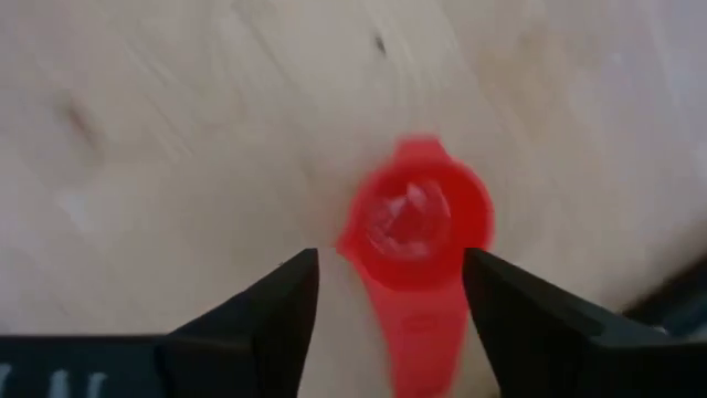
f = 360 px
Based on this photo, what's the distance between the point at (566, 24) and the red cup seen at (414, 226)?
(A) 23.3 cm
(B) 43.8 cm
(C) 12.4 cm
(C) 12.4 cm
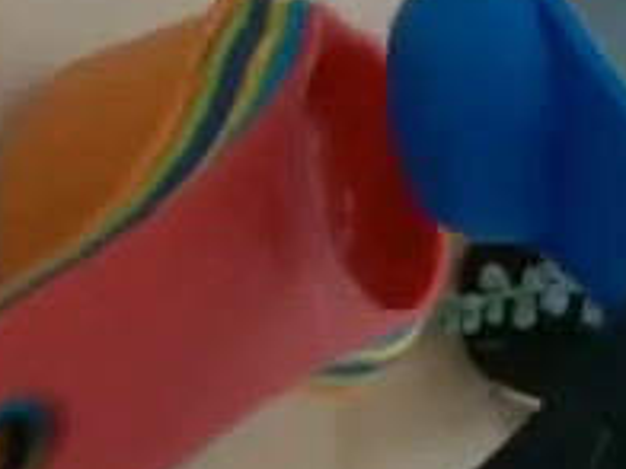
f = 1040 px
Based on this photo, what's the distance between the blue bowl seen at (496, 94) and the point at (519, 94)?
0.3 cm
